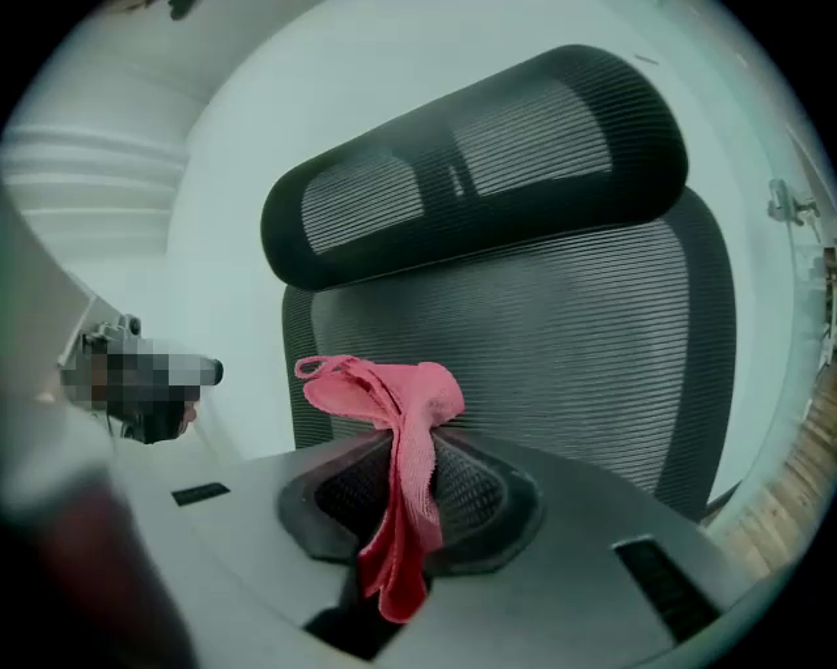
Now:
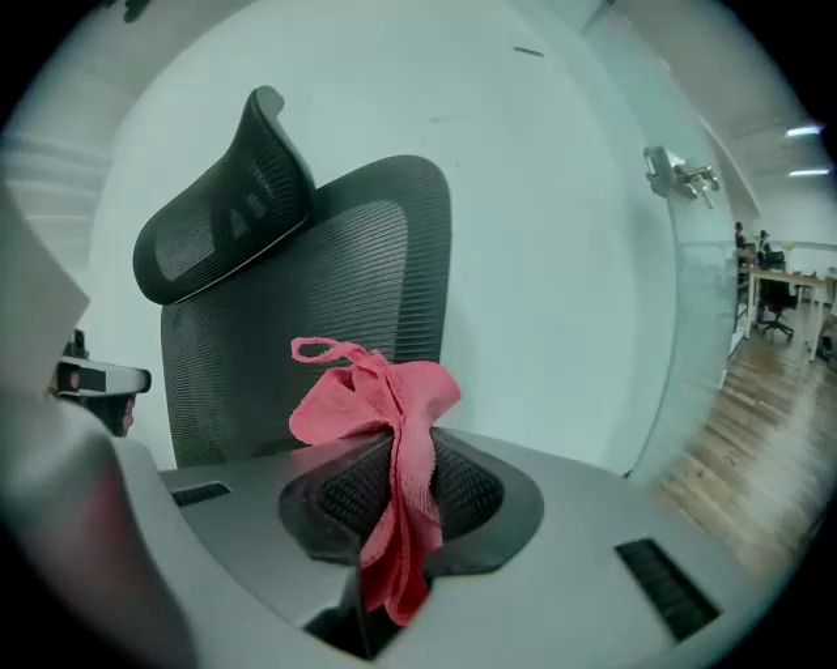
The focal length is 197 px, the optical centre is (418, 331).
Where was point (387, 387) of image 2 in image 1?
moved
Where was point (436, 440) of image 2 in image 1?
on the gripper
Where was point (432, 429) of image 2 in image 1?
on the gripper
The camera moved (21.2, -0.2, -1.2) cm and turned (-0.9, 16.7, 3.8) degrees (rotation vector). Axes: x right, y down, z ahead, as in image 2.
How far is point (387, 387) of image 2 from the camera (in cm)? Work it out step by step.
Match in image 1: it moved, so can't triangulate
Estimated depth: about 10.4 cm
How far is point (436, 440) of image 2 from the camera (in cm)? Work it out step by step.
Match in image 1: it moves with the camera, so can't triangulate
Estimated depth: about 8.8 cm
